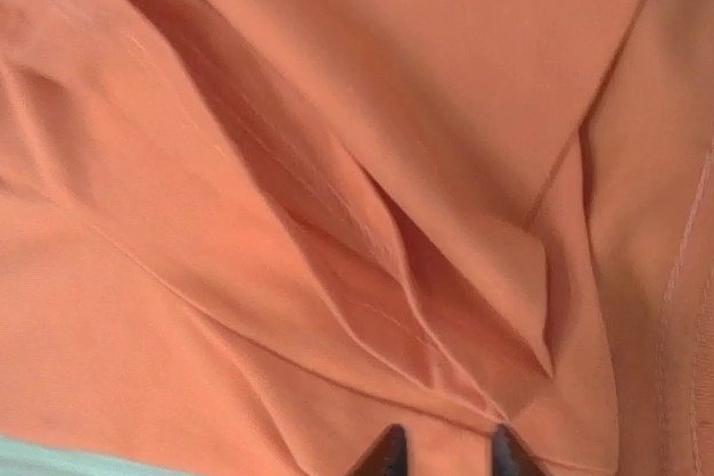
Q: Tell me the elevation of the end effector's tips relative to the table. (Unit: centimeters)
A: The drop is 5.4 cm.
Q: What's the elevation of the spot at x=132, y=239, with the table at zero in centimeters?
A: It's 0.0 cm up.
